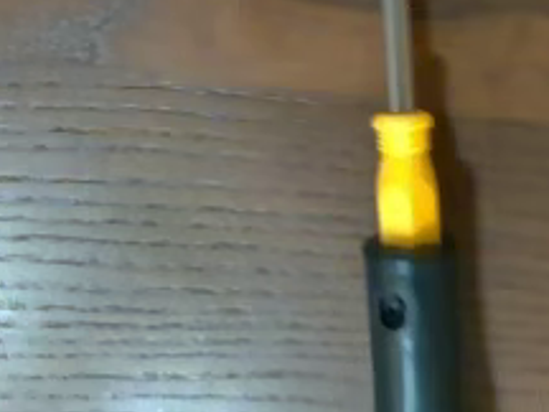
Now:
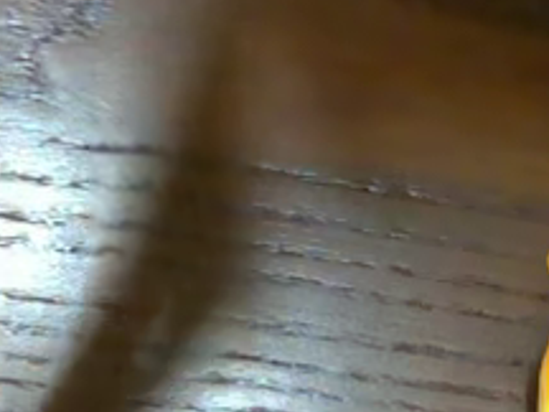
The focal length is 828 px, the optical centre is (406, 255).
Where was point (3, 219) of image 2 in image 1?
[70, 133]
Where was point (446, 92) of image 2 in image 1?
[314, 44]
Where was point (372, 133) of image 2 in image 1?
[277, 69]
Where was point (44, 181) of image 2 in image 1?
[95, 109]
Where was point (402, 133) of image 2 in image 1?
[293, 68]
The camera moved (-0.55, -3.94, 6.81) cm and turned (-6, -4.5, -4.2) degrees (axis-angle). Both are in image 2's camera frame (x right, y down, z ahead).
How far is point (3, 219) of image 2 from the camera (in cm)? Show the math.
Same point in image 1: (70, 133)
Lens distortion: small
With the camera's turn undone = (70, 133) rotated by (6, 4.5, 4.2) degrees = (150, 25)
Shift in y = 25 − 219 = -194 px
Pixels from centre = 25 − 255 = -230 px
Depth = (focal length × move down − pixels from centre × move ahead) / shift = (828 × (-3.94) − (-230) × 6.81) / (-194) = (-3262.32 − (-1566.3)) / (-194) = -1696.02 / (-194) = 8.7 cm
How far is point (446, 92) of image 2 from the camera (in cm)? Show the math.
Same point in image 1: (314, 44)
Lens distortion: small
With the camera's turn undone = (314, 44) rotated by (6, 4.5, 4.2) degrees = (397, -54)
Shift in y = -54 − 92 = -146 px
Pixels from centre = -54 − 255 = -309 px
Depth = (focal length × move down − pixels from centre × move ahead) / shift = (828 × (-3.94) − (-309) × 6.81) / (-146) = (-3262.32 − (-2104.29)) / (-146) = -1158.03 / (-146) = 7.9 cm
